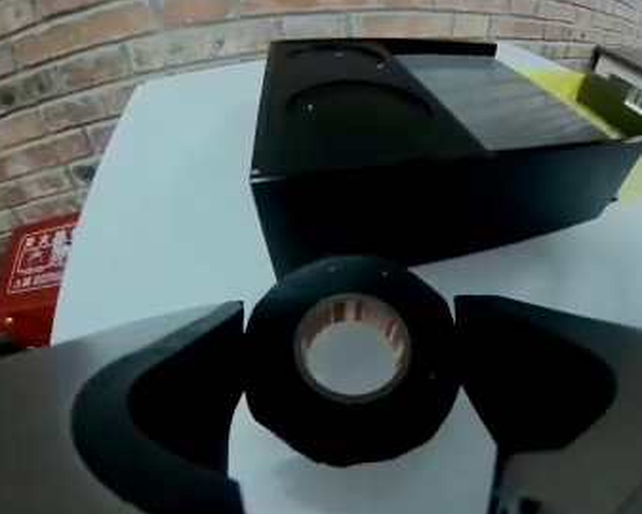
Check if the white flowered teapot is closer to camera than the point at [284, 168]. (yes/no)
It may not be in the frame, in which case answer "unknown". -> unknown
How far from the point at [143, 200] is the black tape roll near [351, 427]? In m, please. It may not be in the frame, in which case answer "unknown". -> It's about 0.204 meters.
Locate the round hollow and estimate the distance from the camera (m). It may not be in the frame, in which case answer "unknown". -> [351, 103], 0.139 meters
